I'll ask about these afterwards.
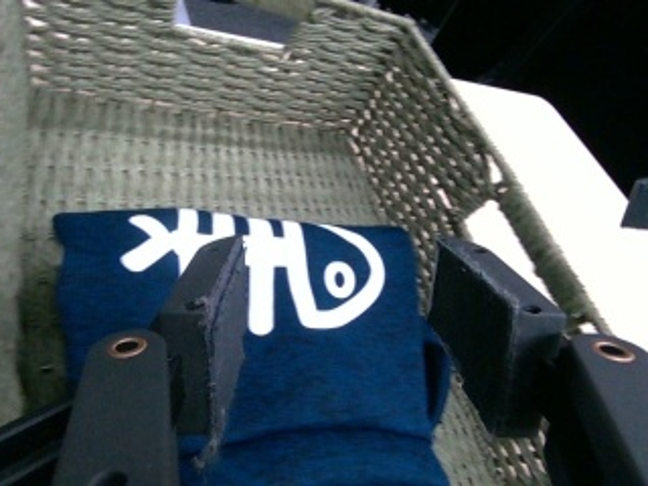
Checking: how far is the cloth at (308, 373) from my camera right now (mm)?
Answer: approx. 208 millimetres
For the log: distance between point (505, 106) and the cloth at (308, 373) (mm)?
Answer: approx. 556 millimetres
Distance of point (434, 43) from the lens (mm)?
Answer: approx. 1654 millimetres
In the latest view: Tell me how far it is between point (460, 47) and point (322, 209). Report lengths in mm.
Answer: approx. 1591 millimetres
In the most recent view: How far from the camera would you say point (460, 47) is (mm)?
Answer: approx. 1673 millimetres
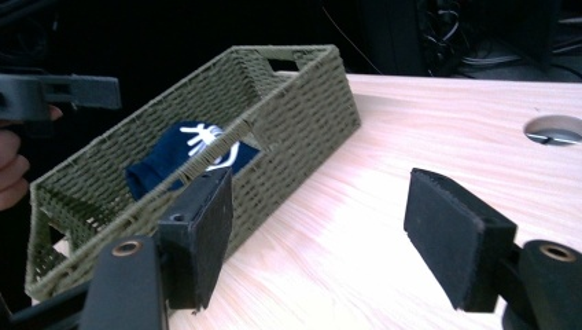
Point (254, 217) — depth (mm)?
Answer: approx. 345 millimetres
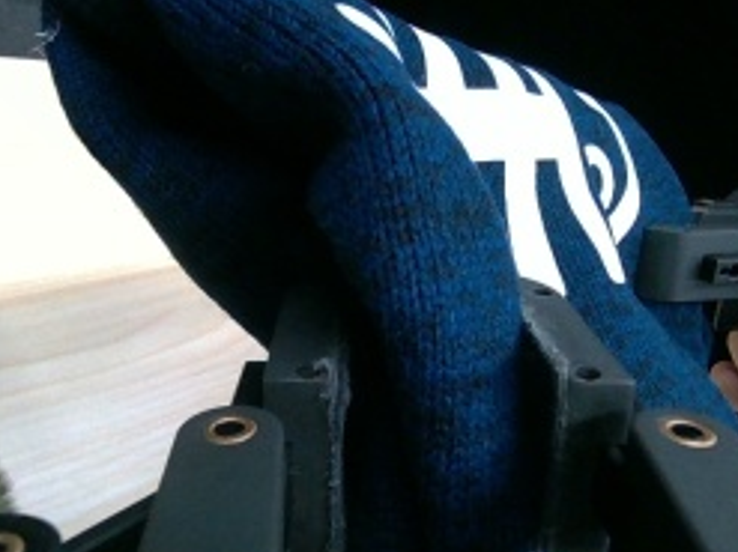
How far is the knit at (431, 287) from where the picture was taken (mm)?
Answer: approx. 80 millimetres
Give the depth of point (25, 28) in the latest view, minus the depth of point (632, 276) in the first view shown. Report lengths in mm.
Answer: 1095 millimetres
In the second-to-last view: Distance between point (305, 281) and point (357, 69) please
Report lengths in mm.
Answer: approx. 1492 millimetres
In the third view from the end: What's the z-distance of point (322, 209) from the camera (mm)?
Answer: approx. 344 millimetres
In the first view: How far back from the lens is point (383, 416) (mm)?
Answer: approx. 219 millimetres
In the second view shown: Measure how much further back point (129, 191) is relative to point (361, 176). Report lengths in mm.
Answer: approx. 140 millimetres
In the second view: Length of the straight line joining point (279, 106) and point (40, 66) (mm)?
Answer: approx. 955 millimetres
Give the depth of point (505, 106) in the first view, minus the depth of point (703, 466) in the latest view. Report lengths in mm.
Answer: 565 millimetres
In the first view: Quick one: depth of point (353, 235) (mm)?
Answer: approx. 268 millimetres
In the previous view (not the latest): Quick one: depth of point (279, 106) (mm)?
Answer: approx. 331 millimetres
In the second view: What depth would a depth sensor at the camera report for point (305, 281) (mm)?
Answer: approx. 281 millimetres
